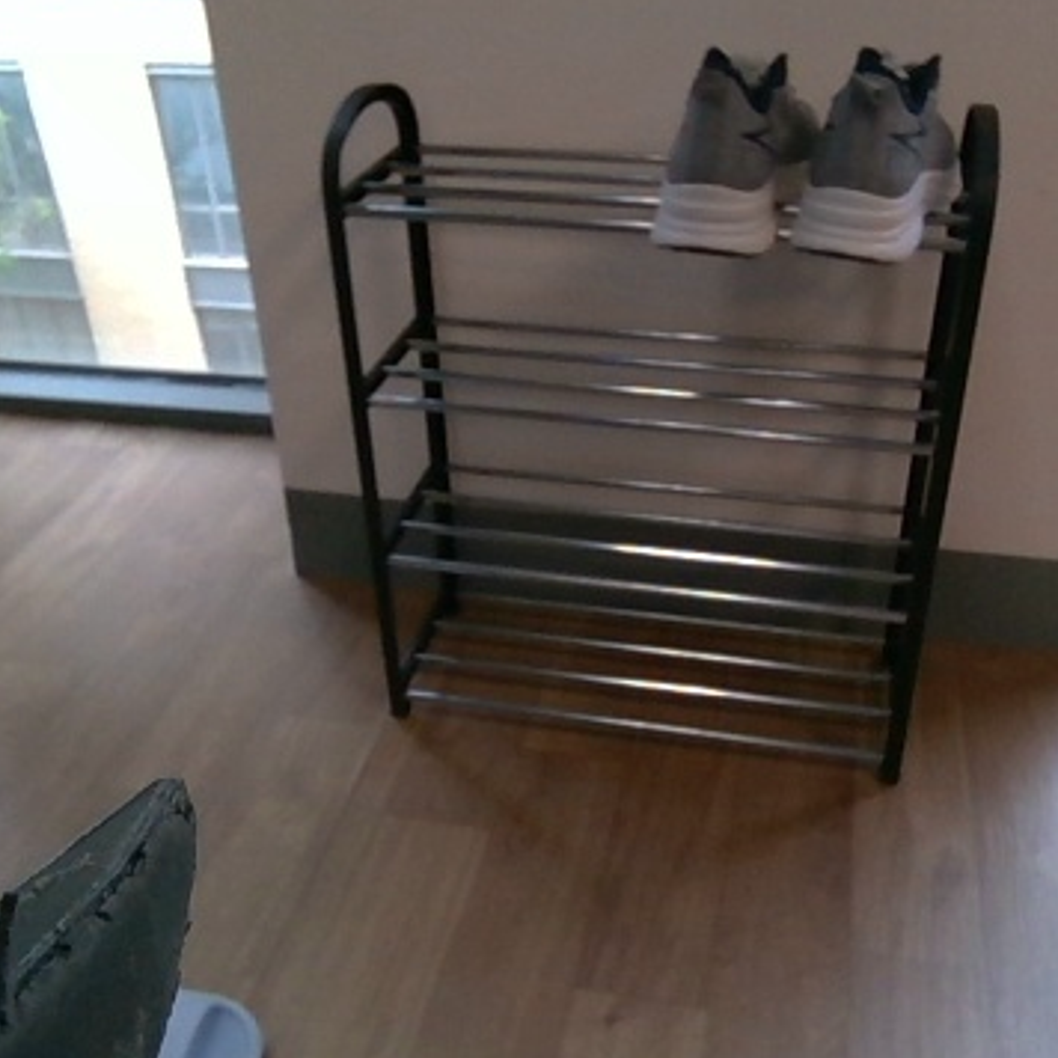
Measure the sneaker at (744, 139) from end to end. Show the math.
Real size ~ 12.0 cm
Edge pixels: (713, 250), (765, 67)
Apparent size = sqrt((765 - 713)**2 + (250 - 67)**2) = 190 px
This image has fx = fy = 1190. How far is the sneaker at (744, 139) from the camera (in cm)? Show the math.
Distance from the camera = focal length * real size / apparent size = 1190 * 12.0 / 190 = 75.2 cm
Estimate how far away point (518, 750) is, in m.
1.049
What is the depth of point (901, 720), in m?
0.994
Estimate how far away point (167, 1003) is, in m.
0.094
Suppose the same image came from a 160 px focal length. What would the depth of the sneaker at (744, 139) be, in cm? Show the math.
Distance from the camera = focal length * real size / apparent size = 160 * 12.0 / 190 = 10.1 cm
